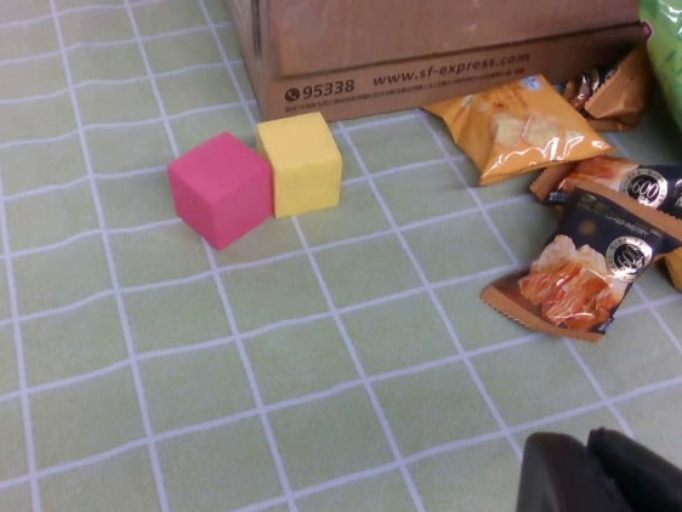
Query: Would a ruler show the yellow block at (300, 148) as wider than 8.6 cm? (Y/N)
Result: N.
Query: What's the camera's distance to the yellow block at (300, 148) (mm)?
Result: Approximately 374 mm.
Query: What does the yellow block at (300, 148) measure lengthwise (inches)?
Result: Approximately 1.9 in.
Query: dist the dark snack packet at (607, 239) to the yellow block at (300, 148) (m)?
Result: Approximately 0.155 m.
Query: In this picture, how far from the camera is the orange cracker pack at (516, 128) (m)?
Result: Approximately 0.401 m.
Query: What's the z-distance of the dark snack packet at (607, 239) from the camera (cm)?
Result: Approximately 35.1 cm.
